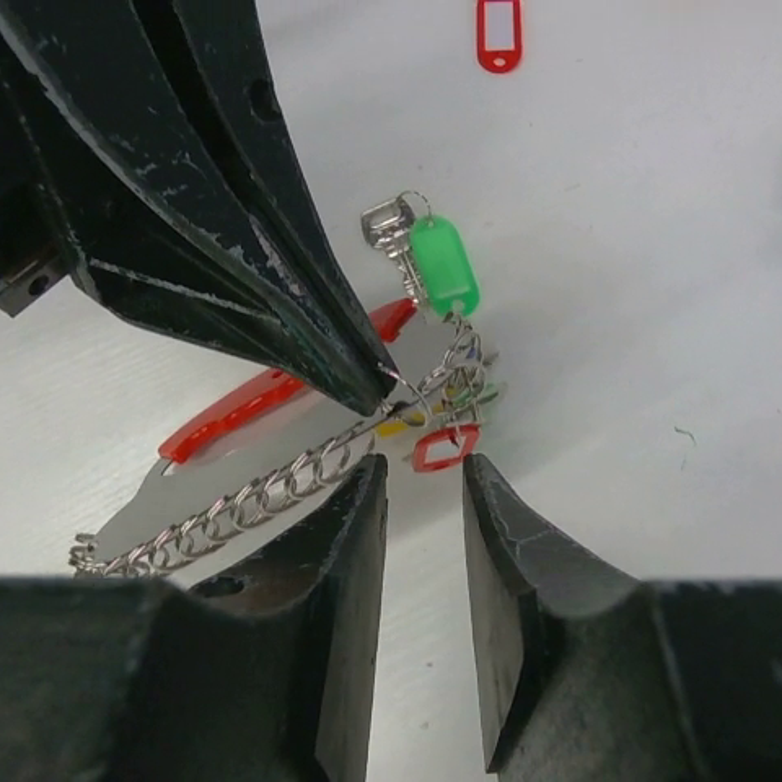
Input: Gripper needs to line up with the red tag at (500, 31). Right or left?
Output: right
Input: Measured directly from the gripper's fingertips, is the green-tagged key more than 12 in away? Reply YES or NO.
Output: NO
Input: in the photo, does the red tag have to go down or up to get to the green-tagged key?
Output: down
